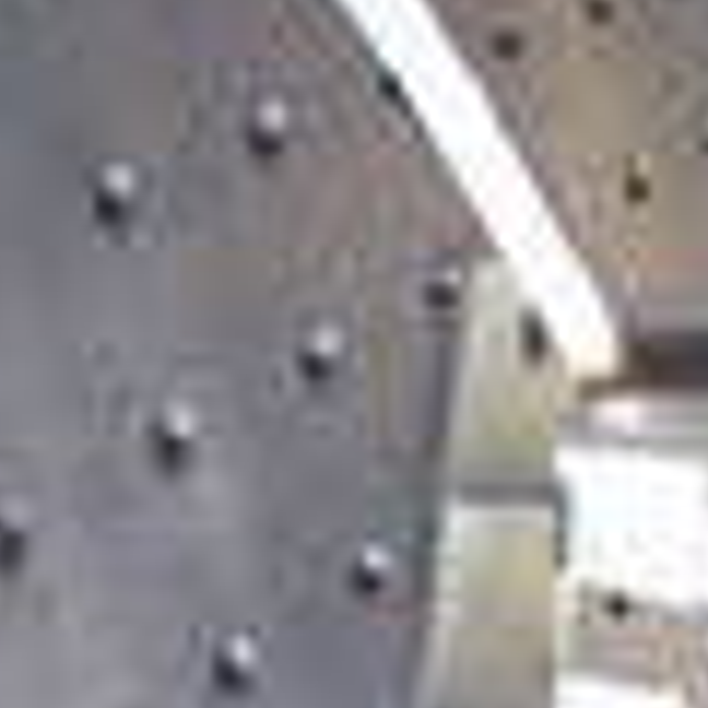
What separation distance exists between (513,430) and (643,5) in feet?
0.230

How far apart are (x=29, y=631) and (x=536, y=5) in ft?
0.372

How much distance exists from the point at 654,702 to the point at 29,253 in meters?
0.098

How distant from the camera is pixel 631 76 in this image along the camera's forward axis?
0.216m

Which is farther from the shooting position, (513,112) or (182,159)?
(513,112)

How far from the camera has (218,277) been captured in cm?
16.3

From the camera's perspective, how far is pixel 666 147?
22.2 cm

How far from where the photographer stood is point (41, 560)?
0.146m

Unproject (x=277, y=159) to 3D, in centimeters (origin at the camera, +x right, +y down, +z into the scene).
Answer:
(-1.1, -2.0, 17.0)

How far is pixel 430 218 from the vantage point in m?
0.186

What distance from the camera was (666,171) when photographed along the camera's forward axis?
222 millimetres

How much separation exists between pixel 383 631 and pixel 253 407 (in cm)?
3.3

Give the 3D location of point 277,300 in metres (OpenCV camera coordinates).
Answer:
(-0.010, -0.005, 0.169)

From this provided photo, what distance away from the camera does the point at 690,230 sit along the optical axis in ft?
0.737

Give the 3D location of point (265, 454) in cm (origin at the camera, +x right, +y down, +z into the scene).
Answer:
(-1.2, 1.0, 16.6)

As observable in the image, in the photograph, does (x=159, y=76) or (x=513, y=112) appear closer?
(x=159, y=76)

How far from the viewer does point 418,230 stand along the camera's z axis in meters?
0.184

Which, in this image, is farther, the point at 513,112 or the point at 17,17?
the point at 513,112

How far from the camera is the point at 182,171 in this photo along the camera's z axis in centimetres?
16.1

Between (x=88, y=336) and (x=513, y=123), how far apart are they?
7.9 centimetres
